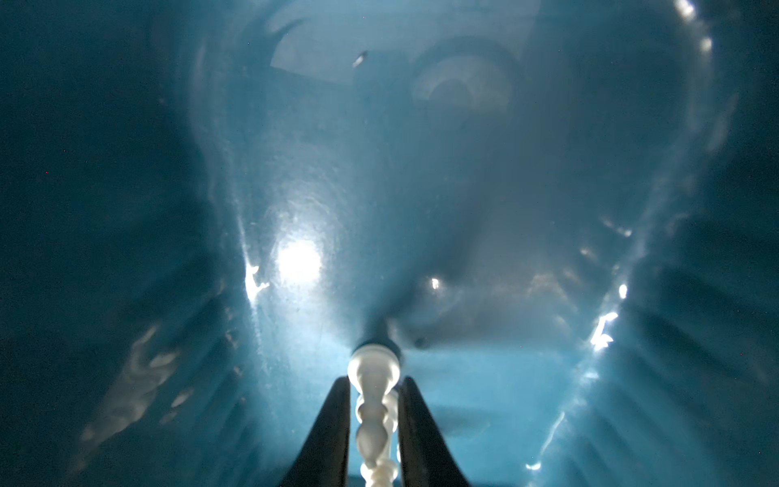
Along the tool axis, the slim white chessman at x=373, y=370 sits beyond the tool tip by 0.007 m.
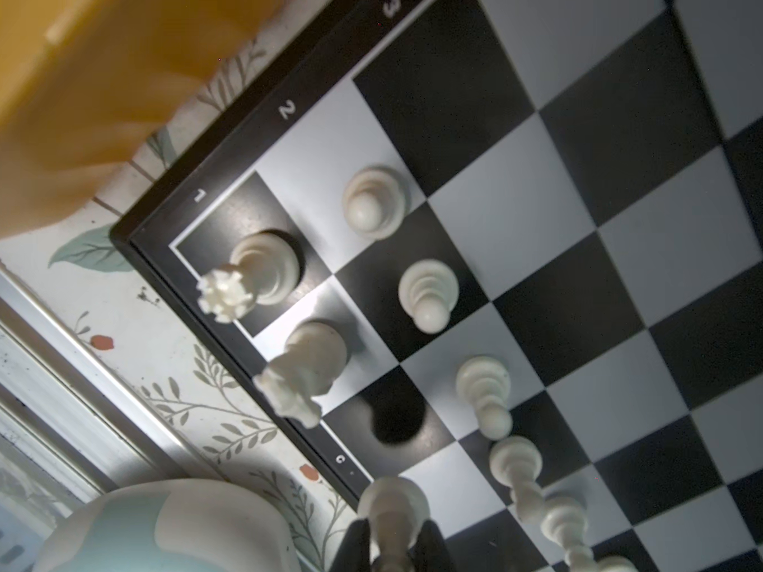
Along the tool axis, the empty black square at x=388, y=418 sits beyond the tool tip by 0.033 m.
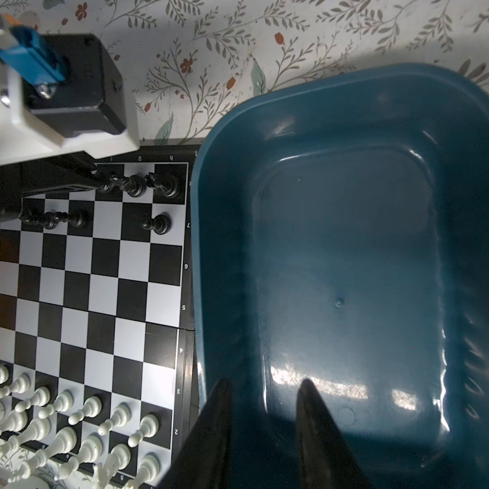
Along the tool axis, the teal tray at x=353, y=254 sits beyond the tool tip by 0.111 m.
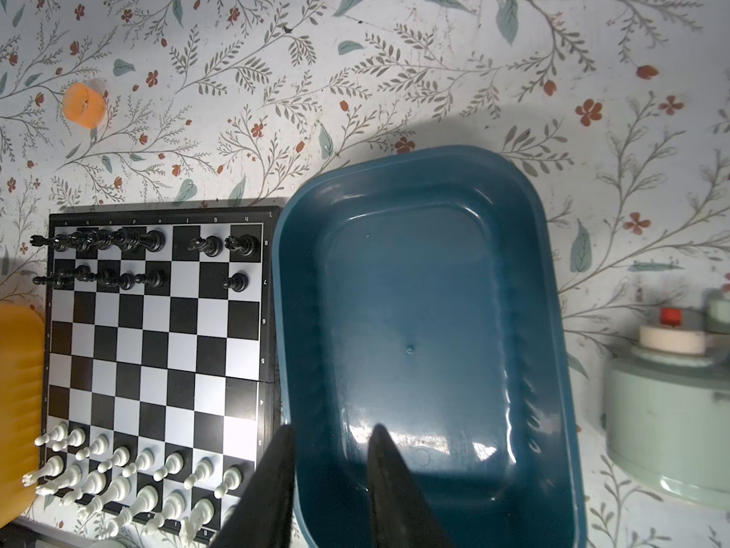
Along the tool axis, the teal tray at x=431, y=309 sits beyond the tool tip by 0.137 m.
